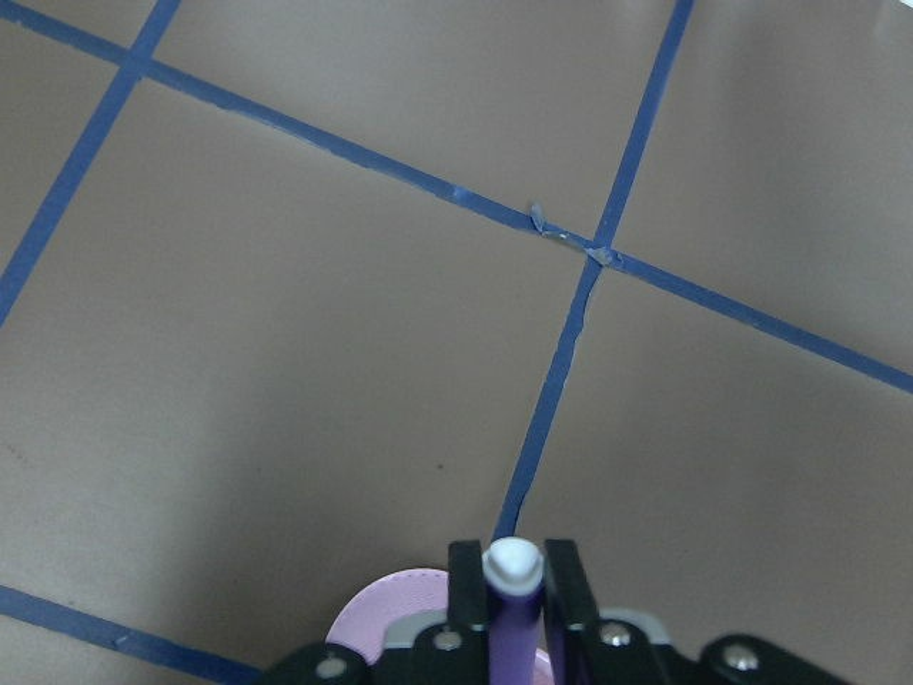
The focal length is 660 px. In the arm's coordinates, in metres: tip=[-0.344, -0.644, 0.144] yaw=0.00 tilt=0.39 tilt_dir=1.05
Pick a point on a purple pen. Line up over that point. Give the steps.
Purple pen: pixel (512, 628)
Spot straight below the gripper: (511, 582)
Offset right in the image: about -0.002 m
Offset up in the image: about -0.009 m
Image right, in the arm's axes = (cos(yaw), sin(yaw)) = (cos(0.00), sin(0.00)) = (1.000, 0.000)
Image up, in the arm's axes = (-sin(yaw), cos(yaw)) = (0.000, 1.000)
Move = offset right * image right + offset up * image up = -0.002 * (1.000, 0.000) + (-0.009) * (0.000, 1.000) = (-0.002, -0.009) m
Target = tip + move = (-0.344, -0.644) + (-0.002, -0.009) = (-0.346, -0.653) m
Length of the move = sqrt((-0.002)^2 + (-0.009)^2) = 0.009 m
Lined up already (within 0.02 m)? 0.009 < 0.02, so yes
